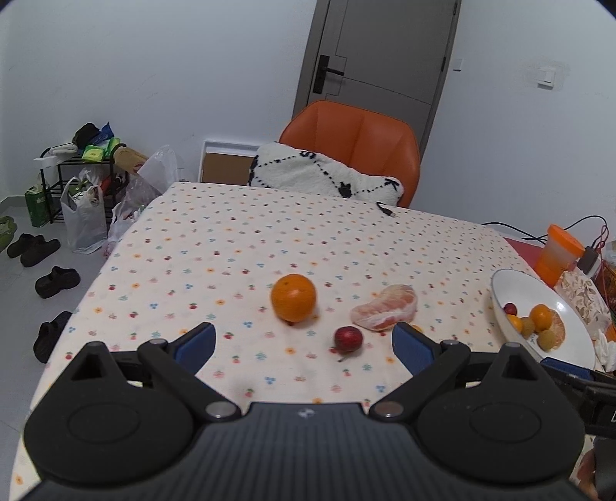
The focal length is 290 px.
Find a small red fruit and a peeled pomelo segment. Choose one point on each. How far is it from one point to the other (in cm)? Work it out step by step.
Small red fruit: pixel (347, 338), depth ≈ 22.0 cm
Peeled pomelo segment: pixel (386, 313), depth ≈ 25.9 cm
Difference across the image ≈ 4.4 cm
Depth difference = 25.9 − 22.0 = 3.9 cm
Total distance = √(difference across the image² + depth difference²) = √(4.4² + 3.9²) = 5.9 cm
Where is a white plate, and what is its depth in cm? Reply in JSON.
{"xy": [512, 287], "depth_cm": 33.7}
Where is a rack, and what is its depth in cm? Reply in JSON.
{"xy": [111, 172], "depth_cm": 129.4}
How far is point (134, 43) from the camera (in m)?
1.069
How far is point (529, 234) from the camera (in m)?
0.871
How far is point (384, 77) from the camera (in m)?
1.390
